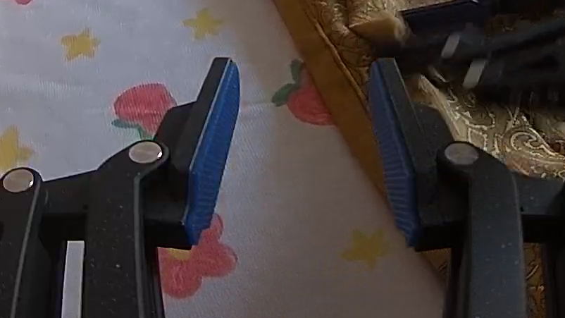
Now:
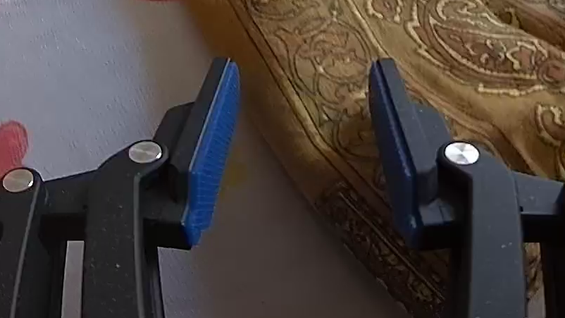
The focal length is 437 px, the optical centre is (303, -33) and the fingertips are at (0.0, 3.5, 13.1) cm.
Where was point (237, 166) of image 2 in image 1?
[381, 243]
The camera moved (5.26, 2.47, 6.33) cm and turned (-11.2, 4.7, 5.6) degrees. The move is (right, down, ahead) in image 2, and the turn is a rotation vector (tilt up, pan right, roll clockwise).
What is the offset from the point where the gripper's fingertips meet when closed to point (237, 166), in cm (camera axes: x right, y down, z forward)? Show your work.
Same point in image 1: (381, 243)
Lens distortion: too large to triangulate
Depth by eye ≈ 12.9 cm
Right of the camera ≈ -2.1 cm
Down from the camera ≈ 6.4 cm
Offset = (right, down, depth) - fingertips = (-2.1, 6.4, 12.9) - (0.0, 3.5, 13.1) = (-2.1, 2.9, -0.2) cm
Between the fingers? no
